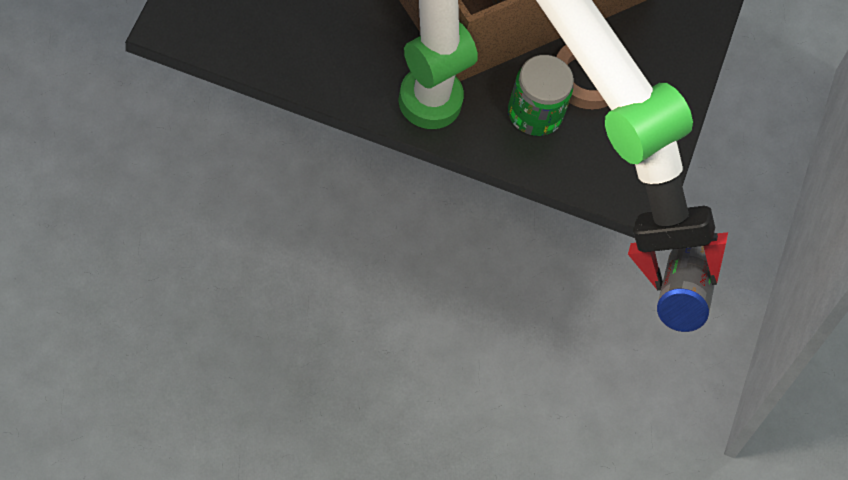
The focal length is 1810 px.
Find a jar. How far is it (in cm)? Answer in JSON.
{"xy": [541, 95], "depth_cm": 266.8}
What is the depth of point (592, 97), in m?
2.773
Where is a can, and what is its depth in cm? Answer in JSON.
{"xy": [686, 290], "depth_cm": 228.4}
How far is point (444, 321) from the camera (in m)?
3.294
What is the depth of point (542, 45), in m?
2.834
